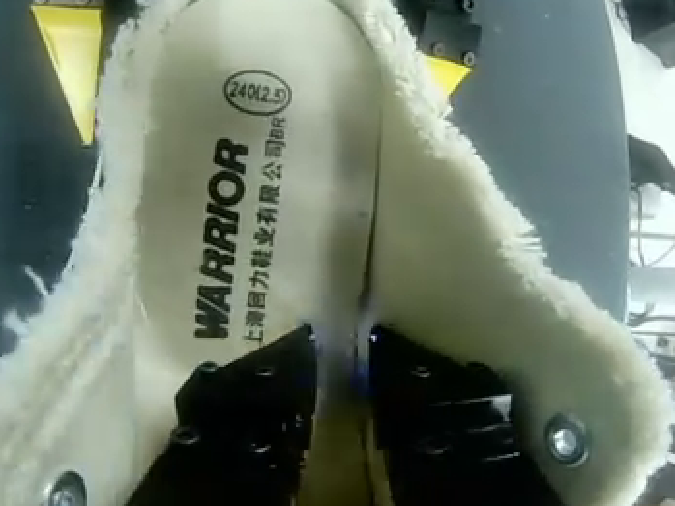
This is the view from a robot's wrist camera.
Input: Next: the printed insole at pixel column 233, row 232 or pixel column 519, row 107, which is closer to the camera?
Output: the printed insole at pixel column 233, row 232
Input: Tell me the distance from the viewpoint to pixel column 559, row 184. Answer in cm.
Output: 17.7 cm
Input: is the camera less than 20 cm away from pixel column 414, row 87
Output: yes
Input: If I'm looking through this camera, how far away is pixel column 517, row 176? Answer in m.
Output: 0.166 m
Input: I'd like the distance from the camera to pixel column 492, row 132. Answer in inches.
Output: 6.3 in
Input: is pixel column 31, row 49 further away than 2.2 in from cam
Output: yes
